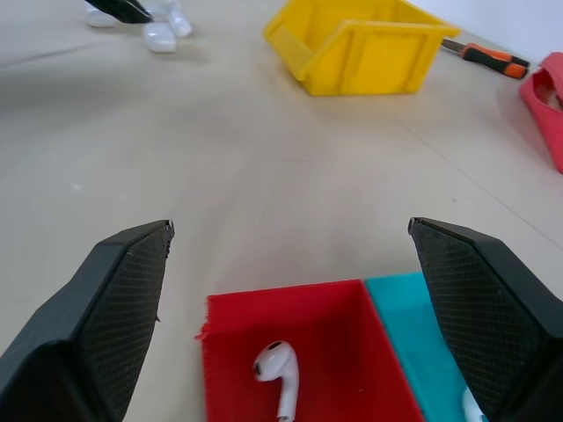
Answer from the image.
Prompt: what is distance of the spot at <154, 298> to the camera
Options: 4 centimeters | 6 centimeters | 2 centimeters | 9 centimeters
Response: 9 centimeters

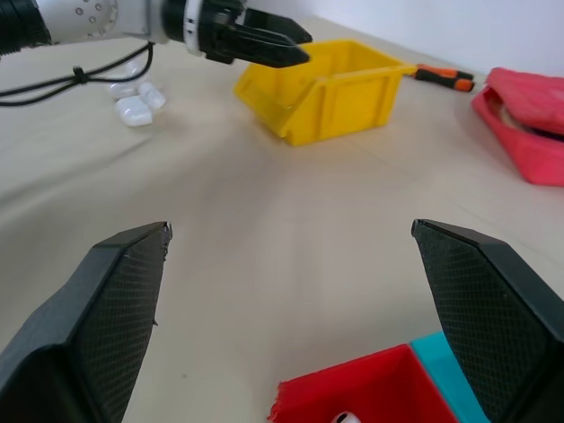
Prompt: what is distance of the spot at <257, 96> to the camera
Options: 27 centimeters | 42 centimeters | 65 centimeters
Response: 42 centimeters

